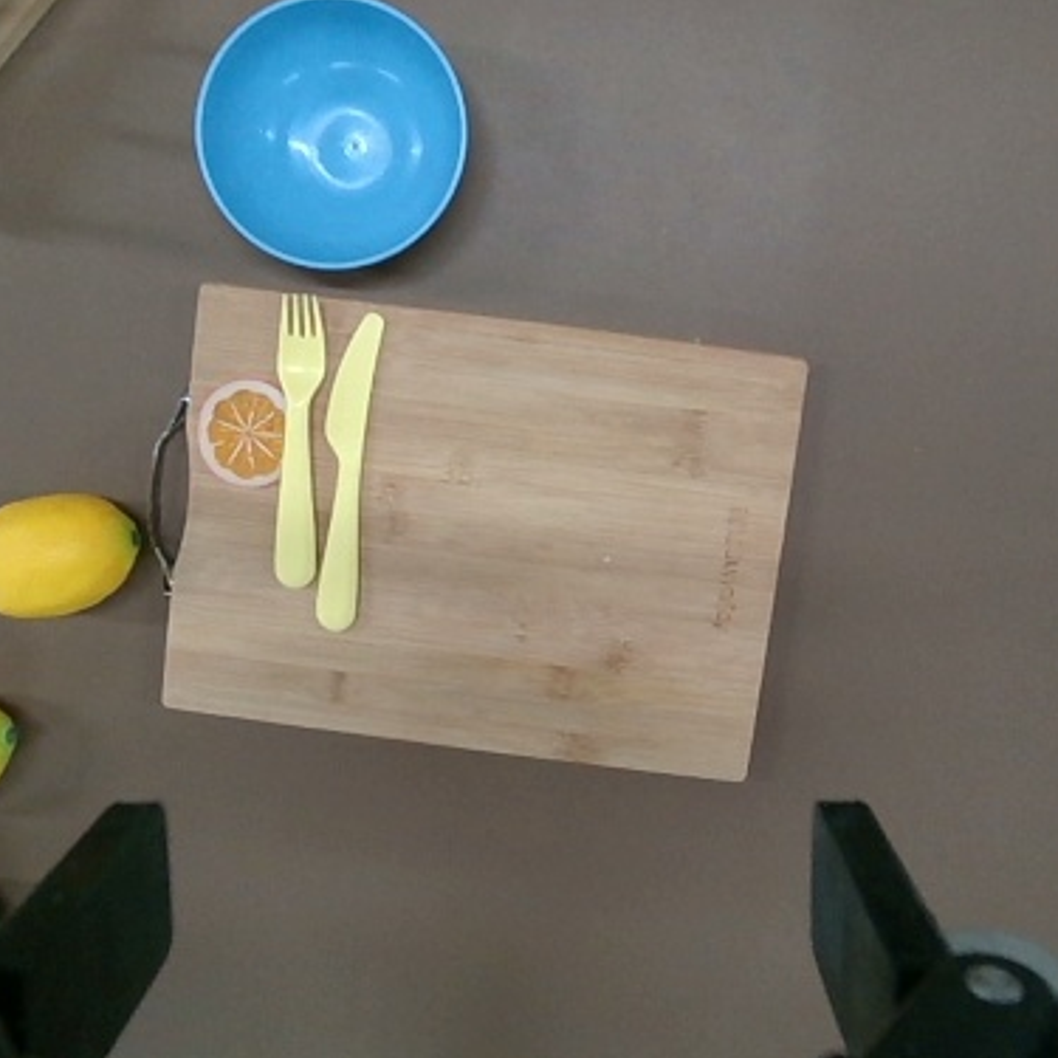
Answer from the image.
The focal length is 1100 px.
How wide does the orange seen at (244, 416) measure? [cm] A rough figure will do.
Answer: 5
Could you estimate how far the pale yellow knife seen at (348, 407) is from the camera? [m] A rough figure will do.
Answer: 0.58
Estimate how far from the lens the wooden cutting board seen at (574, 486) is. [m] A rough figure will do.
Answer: 0.59
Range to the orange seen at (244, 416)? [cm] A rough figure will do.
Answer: 59
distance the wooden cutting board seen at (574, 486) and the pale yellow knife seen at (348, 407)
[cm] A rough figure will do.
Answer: 13
